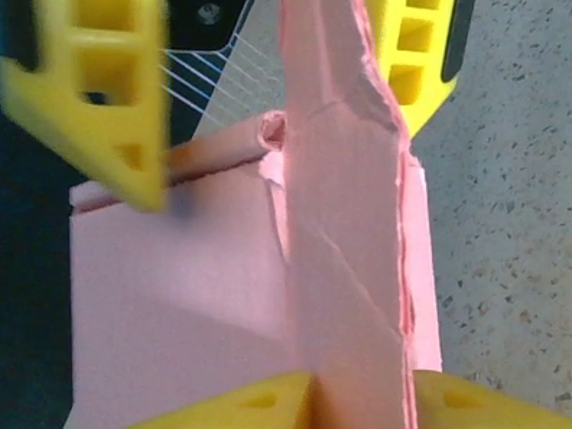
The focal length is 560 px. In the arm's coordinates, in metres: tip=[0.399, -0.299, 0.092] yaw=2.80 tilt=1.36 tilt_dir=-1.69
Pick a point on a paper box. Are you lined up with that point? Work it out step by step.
Paper box: pixel (345, 282)
Where the gripper would land, going straight down: (360, 400)
Error right in the picture ≈ 0.016 m, ignoring height (the point only appears left of the landing spot because of the viewpoint)
Error up in the picture ≈ 0.005 m
Picture right, in the arm's axes = (cos(yaw), sin(yaw)) = (cos(2.80), sin(2.80)) = (-0.942, 0.335)
Picture up, in the arm's axes = (-sin(yaw), cos(yaw)) = (-0.335, -0.942)
Move = error right * picture right + error up * picture up = 0.016 * (-0.942, 0.335) + 0.005 * (-0.335, -0.942) = (-0.017, 0.001) m
New position = tip + move = (0.399, -0.299) + (-0.017, 0.001) = (0.382, -0.298) m
Distance to move = sqrt((-0.017)^2 + 0.001^2) = 0.017 m
Lined up (within 0.02 m)? 0.017 < 0.02, so yes
